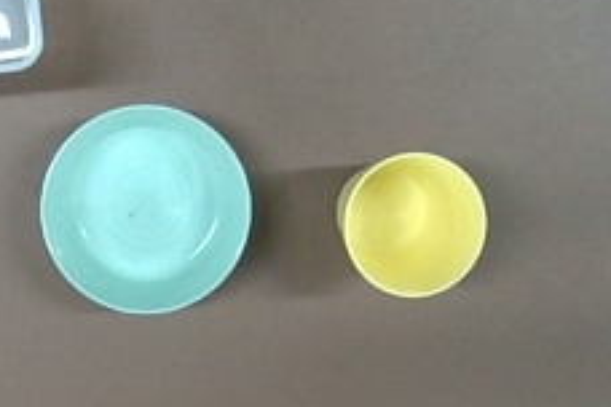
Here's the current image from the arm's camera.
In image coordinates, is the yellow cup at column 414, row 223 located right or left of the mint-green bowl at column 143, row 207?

right

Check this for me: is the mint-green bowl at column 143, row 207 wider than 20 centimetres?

No.

